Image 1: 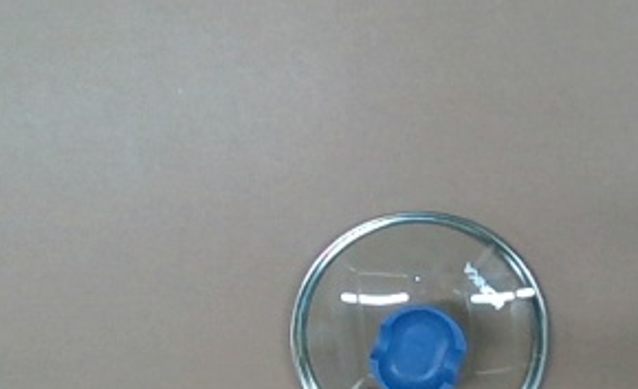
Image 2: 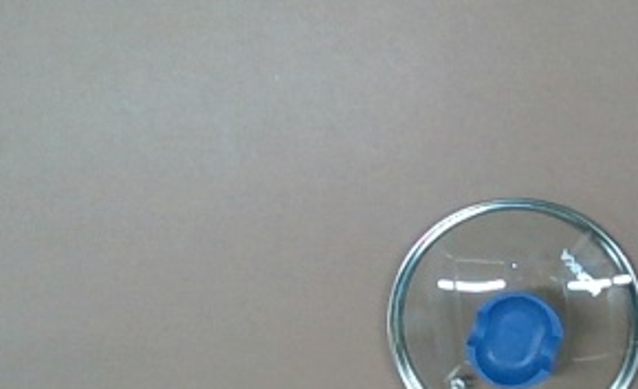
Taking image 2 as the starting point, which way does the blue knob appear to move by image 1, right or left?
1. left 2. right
1. left
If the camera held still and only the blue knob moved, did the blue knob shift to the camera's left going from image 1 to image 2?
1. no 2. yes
1. no
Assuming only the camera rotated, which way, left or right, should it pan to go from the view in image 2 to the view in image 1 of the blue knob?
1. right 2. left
1. right
